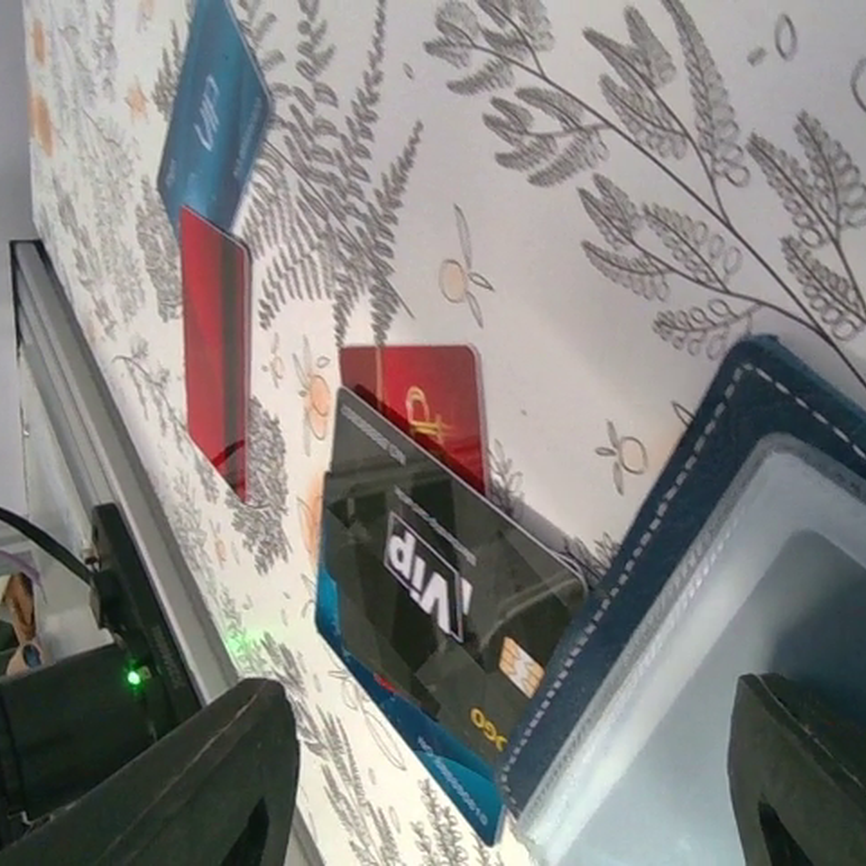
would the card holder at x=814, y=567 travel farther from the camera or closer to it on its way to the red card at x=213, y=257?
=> Farther.
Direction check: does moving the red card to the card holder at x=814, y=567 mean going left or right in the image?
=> Right.
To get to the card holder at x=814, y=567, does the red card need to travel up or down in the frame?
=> Down.
